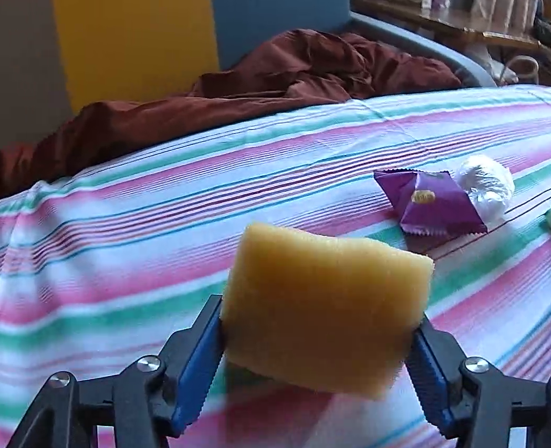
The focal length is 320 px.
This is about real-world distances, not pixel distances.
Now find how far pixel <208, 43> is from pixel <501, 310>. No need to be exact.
75 cm
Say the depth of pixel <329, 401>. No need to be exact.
12 cm
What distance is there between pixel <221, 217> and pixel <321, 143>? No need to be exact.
11 cm
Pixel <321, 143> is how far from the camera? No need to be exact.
25 cm
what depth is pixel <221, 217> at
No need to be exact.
20 cm
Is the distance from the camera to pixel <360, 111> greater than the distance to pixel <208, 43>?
No
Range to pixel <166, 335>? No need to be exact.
14 cm
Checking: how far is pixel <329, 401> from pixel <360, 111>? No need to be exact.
26 cm
